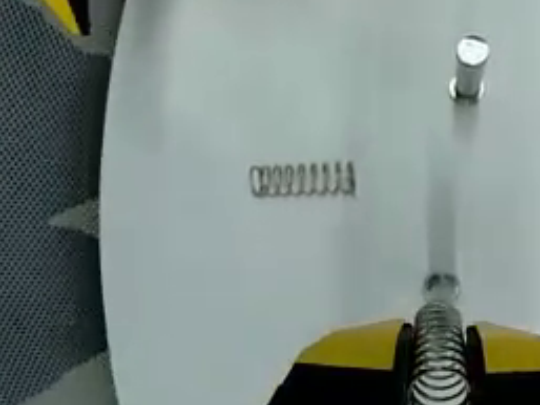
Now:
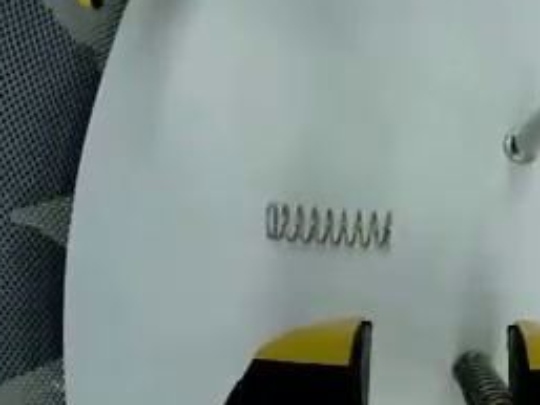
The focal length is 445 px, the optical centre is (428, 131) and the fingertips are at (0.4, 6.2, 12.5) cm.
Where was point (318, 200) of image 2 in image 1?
[292, 159]
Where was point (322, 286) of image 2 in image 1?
[302, 235]
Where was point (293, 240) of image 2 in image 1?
[274, 196]
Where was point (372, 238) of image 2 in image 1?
[339, 186]
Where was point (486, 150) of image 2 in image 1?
[433, 95]
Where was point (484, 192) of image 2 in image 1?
[434, 133]
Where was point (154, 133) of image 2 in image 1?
[157, 124]
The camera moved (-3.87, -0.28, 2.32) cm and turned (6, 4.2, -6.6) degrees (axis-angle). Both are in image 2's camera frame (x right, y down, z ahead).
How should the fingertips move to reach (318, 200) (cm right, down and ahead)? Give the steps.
Match in image 1: (292, 159)
Lens distortion: small
Corrected for the turn = (292, 159) rotated by (-6, -4.2, 6.6) degrees = (249, 189)
Parallax in x = 249 - 318 = -69 px
Pixels from centre = 249 - 428 = -179 px
Depth = (focal length · move right - pixels from centre · move ahead) / parallax = (445 · (-3.87) - (-179) · 2.32) / (-69) = (-1722.15 - (-415.28)) / (-69) = -1306.87 / (-69) = 18.9 cm
Right of the camera ≈ -4.8 cm
Down from the camera ≈ 3.0 cm
Offset = (right, down, depth) - fingertips = (-4.8, 3.0, 18.9) - (0.4, 6.2, 12.5) = (-5.2, -3.2, 6.4) cm
Would the fingertips close on that exact spot? no
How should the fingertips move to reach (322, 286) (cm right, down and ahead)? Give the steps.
Match in image 1: (302, 235)
Lens distortion: large, but it mostly cancels out here
Corrected for the turn = (302, 235) rotated by (-6, -4.2, 6.6) degrees = (247, 271)
Parallax in x = 247 - 322 = -75 px
Pixels from centre = 247 - 428 = -181 px
Depth = (focal length · move right - pixels from centre · move ahead) / parallax = (445 · (-3.87) - (-181) · 2.32) / (-75) = (-1722.15 - (-419.92)) / (-75) = -1302.23 / (-75) = 17.4 cm
Right of the camera ≈ -4.4 cm
Down from the camera ≈ 6.4 cm
Offset = (right, down, depth) - fingertips = (-4.4, 6.4, 17.4) - (0.4, 6.2, 12.5) = (-4.8, 0.2, 4.9) cm
Would the fingertips close on that exact spot? no
